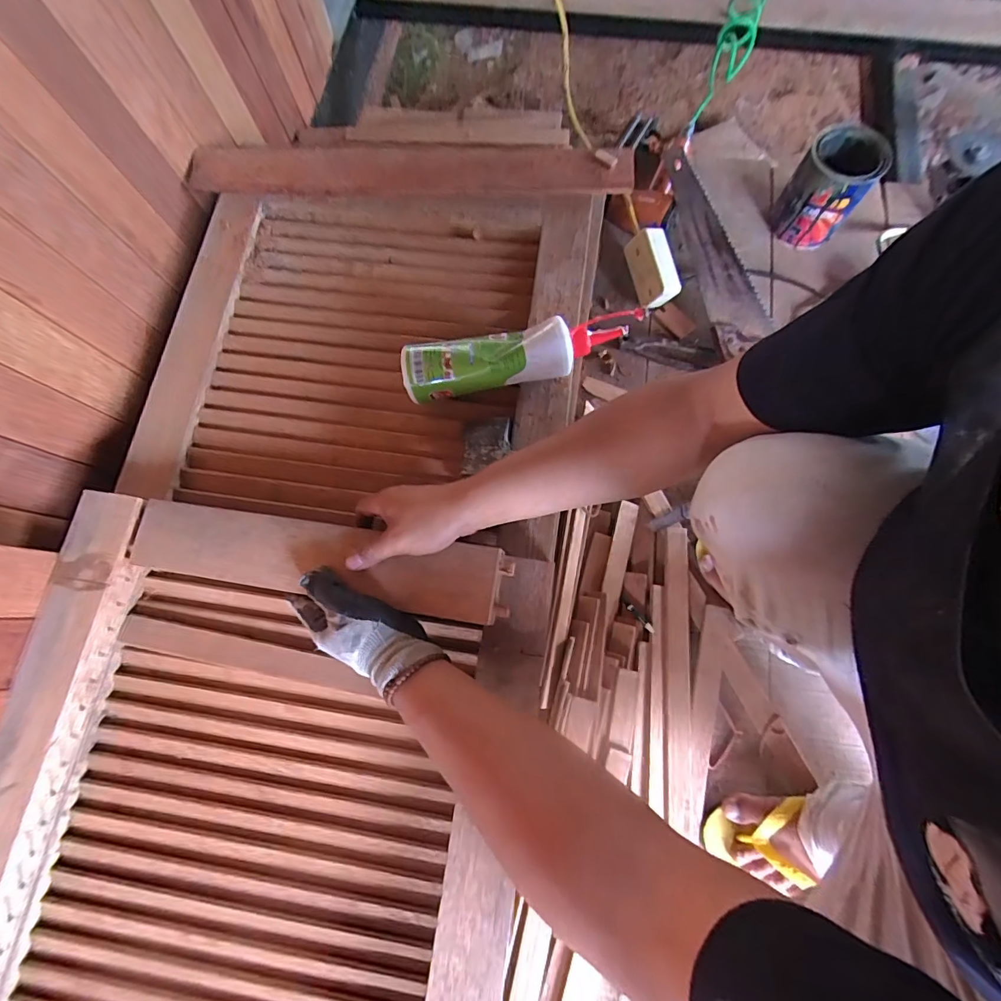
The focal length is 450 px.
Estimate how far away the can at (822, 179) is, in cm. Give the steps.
Opposite edges: (870, 128), (787, 244)
Physical size ≈ 22.5 cm
Apparent size = √((870 - 787)² + (244 - 128)²) = 143 px
Depth = focal length × physical size / apparent size = 450 × 22.5 / 143 = 70.8 cm
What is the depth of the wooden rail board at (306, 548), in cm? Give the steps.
Opposite edges: (135, 532), (498, 588)
Physical size ≈ 35.7 cm
Apparent size = √((498 - 135)² + (588 - 532)²) = 367 px
Depth = focal length × physical size / apparent size = 450 × 35.7 / 367 = 43.8 cm
